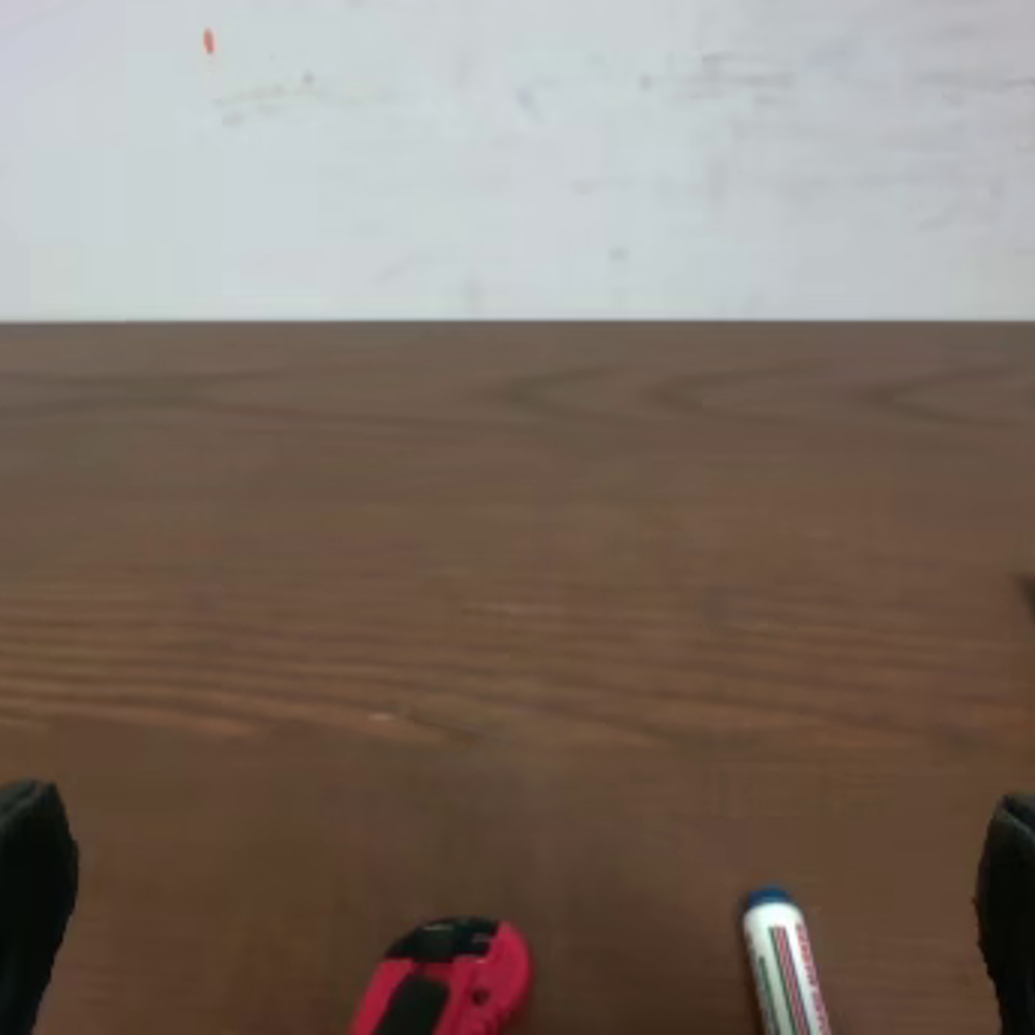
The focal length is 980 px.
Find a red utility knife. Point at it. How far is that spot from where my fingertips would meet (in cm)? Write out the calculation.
Where the fingertips would meet: pixel (508, 842), depth: about 9.5 cm
Red utility knife: pixel (454, 973), depth: about 24.4 cm
Forward = object depth - fingertip depth = 24.4 - 9.5 = 14.9 cm
Right of the fingertips: about -1.5 cm
Down from the fingertips: about 8.6 cm
Total distance = sqrt(forward^2 + right^2 + down^2) = sqrt(14.9^2 + (-1.5)^2 + 8.6^2) = 17.3 cm
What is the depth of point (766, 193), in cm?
54.7
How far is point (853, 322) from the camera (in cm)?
59.3
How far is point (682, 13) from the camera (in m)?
0.500
